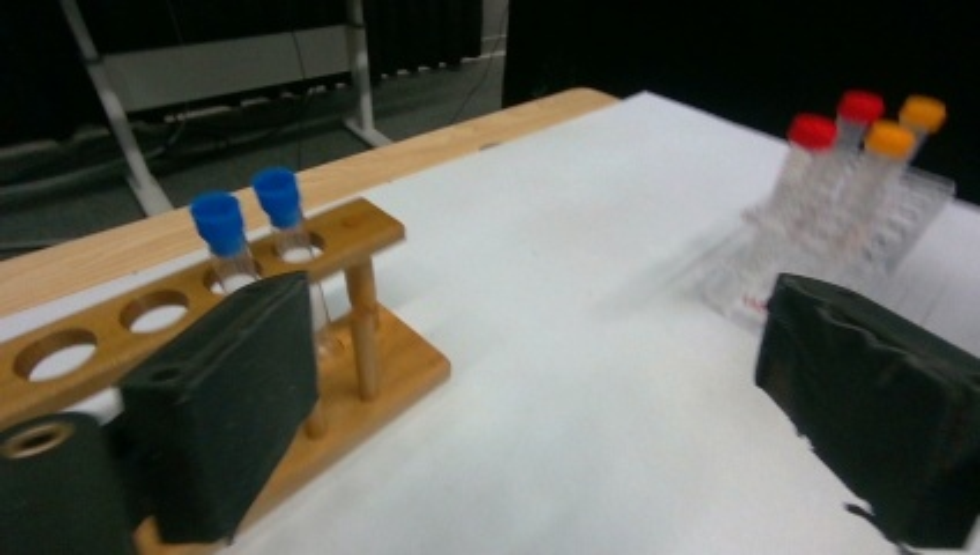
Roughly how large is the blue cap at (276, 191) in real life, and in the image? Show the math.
True size ≈ 2.2 cm
Endpoints: (271, 170), (285, 226)
Size in pixels = √((285 − 271)² + (226 − 170)²) = 58 px
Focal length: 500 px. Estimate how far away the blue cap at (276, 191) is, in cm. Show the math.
Depth = focal length × true size / size in pixels = 500 × 2.2 / 58 = 19.0 cm
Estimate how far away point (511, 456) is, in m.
0.242
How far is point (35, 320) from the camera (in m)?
0.291
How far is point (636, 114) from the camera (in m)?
0.596
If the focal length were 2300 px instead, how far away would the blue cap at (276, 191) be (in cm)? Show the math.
Depth = focal length × true size / size in pixels = 2300 × 2.2 / 58 = 87.2 cm
